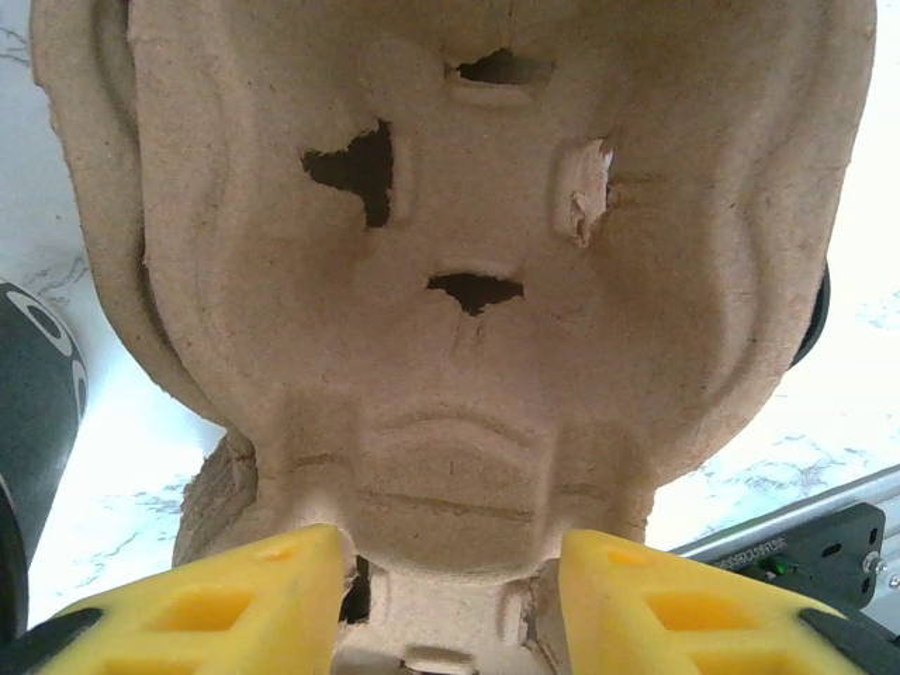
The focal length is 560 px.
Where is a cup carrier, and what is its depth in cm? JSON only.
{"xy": [464, 211], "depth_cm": 12.9}
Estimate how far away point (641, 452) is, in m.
0.096
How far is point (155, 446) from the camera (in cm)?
17.5
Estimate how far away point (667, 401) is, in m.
0.095
